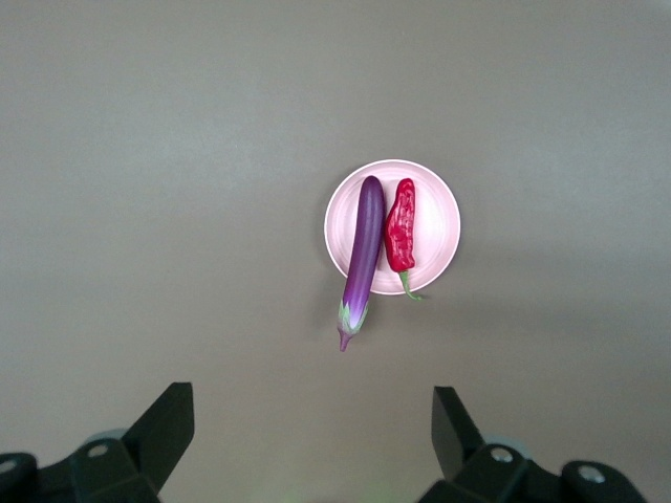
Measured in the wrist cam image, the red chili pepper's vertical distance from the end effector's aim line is 2.8 in up.
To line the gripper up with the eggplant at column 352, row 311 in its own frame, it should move 1.1 in to the right and 2.0 in down.
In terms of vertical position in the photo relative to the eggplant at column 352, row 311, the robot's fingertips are further down.
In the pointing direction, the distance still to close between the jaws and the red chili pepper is 16.3 in.
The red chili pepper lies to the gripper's right.
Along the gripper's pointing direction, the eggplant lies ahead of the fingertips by 15.6 in.
